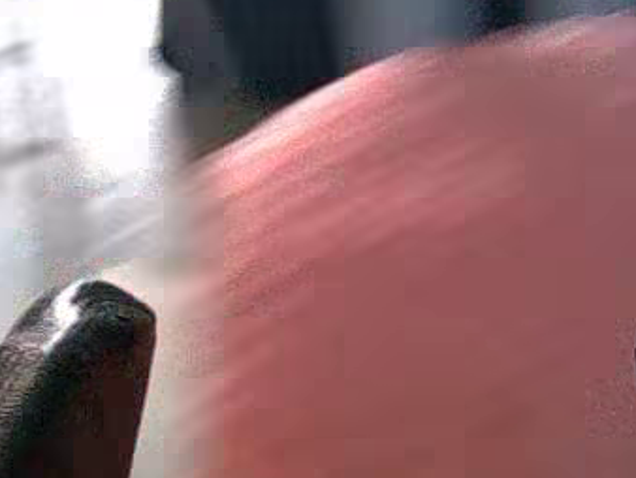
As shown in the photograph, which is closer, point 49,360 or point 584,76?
point 49,360

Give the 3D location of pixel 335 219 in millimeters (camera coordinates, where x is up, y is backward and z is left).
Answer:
(6, -258, -6)

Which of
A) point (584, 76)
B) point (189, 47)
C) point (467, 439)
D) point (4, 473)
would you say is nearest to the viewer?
point (4, 473)

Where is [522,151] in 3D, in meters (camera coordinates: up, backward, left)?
(0.030, -0.264, -0.071)

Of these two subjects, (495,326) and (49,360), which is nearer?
(49,360)

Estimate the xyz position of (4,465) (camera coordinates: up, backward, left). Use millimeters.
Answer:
(-19, -63, 26)

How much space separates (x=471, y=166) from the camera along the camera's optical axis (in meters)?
0.26

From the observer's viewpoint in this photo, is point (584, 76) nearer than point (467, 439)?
No

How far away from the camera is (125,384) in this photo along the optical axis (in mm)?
90

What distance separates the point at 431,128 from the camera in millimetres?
280

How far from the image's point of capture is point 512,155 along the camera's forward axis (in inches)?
10.36

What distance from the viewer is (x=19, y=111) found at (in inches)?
41.50

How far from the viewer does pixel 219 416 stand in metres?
0.23

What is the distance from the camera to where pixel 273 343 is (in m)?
0.24

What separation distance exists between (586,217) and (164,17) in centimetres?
73.4

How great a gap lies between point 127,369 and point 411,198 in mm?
178

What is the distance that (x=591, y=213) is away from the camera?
24.3 cm

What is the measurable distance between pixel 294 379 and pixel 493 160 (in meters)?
0.10

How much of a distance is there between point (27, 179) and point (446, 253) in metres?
0.81

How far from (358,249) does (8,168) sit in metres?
0.83

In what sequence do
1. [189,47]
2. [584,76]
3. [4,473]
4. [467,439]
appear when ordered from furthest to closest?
1. [189,47]
2. [584,76]
3. [467,439]
4. [4,473]

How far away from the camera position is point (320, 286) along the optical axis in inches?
9.58

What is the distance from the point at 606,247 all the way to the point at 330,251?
0.09 metres
